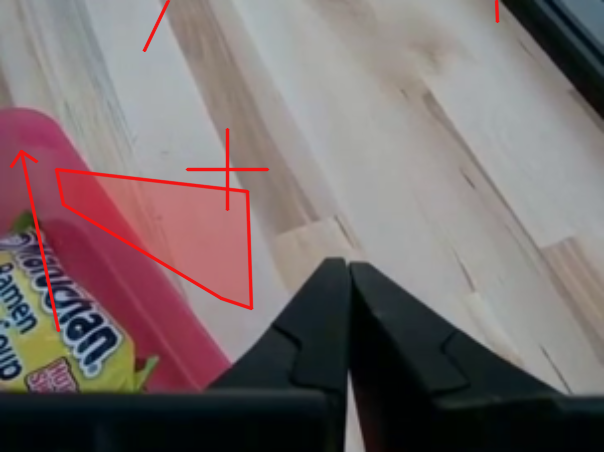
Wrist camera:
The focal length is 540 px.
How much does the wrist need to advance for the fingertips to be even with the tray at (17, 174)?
The tray at (17, 174): 4.7 inches.

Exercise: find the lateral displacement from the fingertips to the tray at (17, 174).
5.1 inches left or so.

